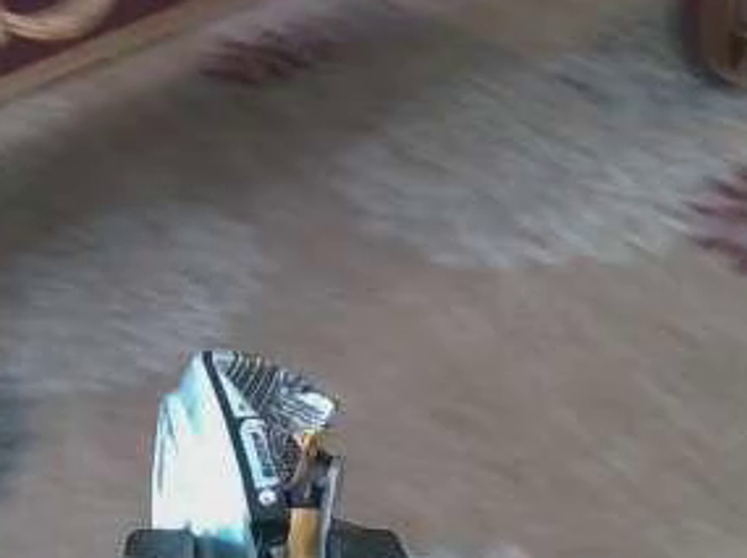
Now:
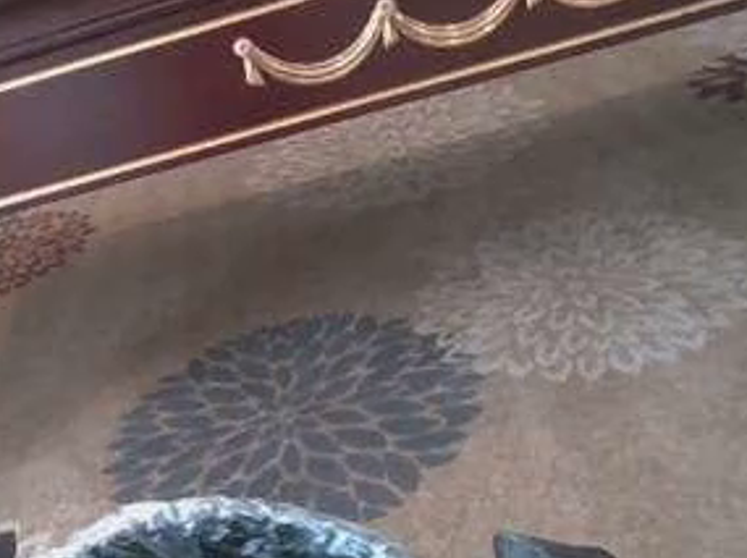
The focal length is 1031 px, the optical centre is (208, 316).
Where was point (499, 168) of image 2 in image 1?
[34, 175]
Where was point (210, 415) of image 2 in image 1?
out of view
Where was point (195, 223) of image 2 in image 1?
out of view
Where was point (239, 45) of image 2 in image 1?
out of view
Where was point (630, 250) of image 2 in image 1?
[152, 245]
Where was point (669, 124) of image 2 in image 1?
[183, 114]
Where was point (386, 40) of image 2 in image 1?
out of view
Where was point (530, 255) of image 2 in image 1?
[68, 263]
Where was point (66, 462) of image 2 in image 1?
out of view
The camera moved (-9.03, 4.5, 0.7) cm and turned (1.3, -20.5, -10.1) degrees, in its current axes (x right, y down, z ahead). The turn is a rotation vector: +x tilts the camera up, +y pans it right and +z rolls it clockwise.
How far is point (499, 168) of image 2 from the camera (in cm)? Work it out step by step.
Match in image 1: (34, 175)
Lens distortion: small
Corrected for the turn = (34, 175) rotated by (-1.3, 20.5, 10.1) degrees = (431, 202)
Parallax in x = 431 - 499 = -68 px
Pixels from centre = 431 - 208 = 223 px
Depth = (focal length * move right - pixels from centre * move ahead) / parallax = (1031 * (-9.03) - 223 * 0.7) / (-68) = (-9309.93 - 156.1) / (-68) = -9466.03 / (-68) = 139.2 cm
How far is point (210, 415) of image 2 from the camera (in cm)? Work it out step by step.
Match in image 1: out of view, so can't triangulate
Estimated depth ≈ 106.7 cm
